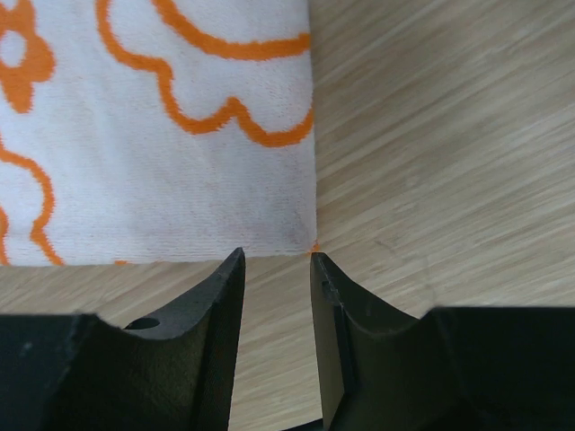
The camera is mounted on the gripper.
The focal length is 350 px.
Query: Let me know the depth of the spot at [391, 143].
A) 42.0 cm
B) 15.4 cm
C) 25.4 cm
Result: B) 15.4 cm
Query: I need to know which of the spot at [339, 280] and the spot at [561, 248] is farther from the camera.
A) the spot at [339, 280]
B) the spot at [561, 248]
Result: B) the spot at [561, 248]
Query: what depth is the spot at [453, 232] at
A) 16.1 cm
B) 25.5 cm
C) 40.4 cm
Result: A) 16.1 cm
